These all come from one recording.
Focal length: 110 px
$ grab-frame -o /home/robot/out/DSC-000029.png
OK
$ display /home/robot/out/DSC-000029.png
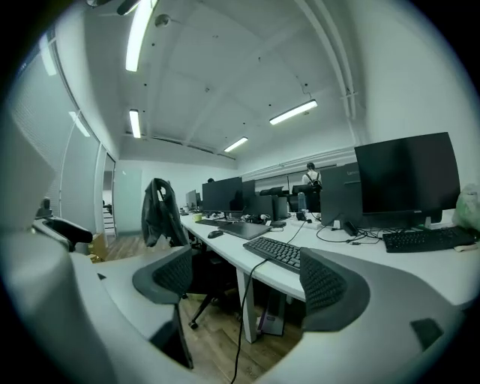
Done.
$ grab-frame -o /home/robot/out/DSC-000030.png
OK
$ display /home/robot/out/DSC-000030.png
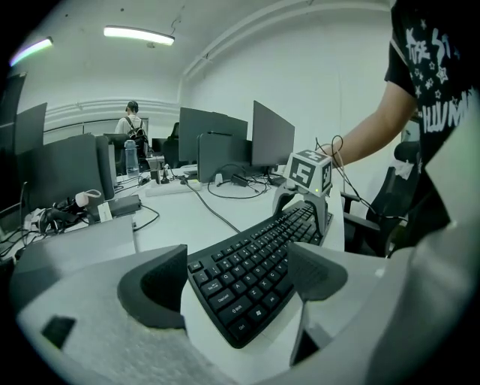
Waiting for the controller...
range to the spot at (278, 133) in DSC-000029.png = 12.0 ft
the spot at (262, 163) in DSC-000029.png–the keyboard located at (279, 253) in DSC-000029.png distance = 13.9 ft
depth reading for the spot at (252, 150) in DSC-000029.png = 15.3 ft
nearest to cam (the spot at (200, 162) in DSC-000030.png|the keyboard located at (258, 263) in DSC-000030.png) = The keyboard located at (258, 263) in DSC-000030.png
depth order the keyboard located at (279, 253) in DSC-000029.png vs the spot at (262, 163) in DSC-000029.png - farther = The spot at (262, 163) in DSC-000029.png
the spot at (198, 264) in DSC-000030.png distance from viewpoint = 0.5 ft
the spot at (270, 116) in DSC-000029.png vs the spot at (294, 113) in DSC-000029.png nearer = The spot at (294, 113) in DSC-000029.png
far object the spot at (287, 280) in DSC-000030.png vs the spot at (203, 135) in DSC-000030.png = The spot at (203, 135) in DSC-000030.png
